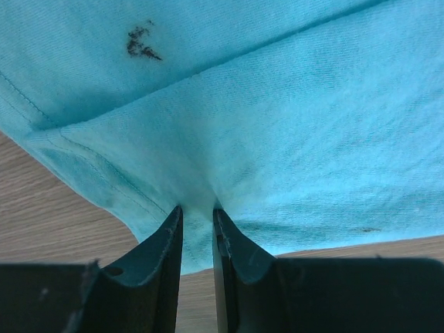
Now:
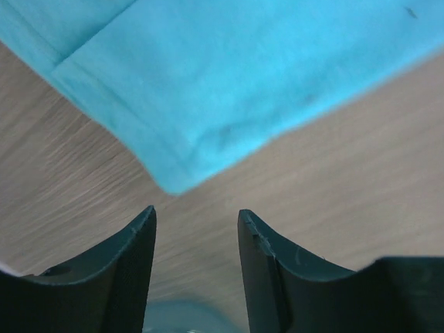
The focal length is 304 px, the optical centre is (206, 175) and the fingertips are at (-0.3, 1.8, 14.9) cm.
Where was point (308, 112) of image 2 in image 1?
[361, 240]
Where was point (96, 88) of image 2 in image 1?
[93, 165]
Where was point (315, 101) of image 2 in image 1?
[374, 233]
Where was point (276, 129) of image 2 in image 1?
[316, 245]
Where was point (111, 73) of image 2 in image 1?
[120, 154]
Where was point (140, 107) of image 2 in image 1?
[156, 193]
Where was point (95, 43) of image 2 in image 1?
[102, 125]
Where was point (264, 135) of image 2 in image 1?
[300, 246]
